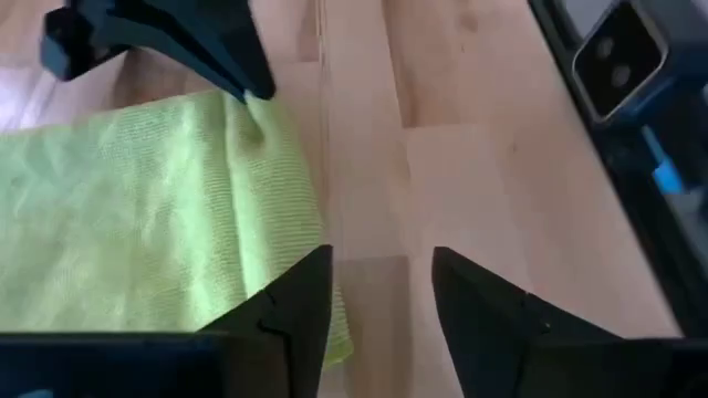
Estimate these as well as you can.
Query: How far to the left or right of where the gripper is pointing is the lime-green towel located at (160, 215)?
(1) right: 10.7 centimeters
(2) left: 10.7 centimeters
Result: 2
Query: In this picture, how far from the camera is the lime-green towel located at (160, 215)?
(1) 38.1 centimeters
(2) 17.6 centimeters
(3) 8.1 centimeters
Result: 2
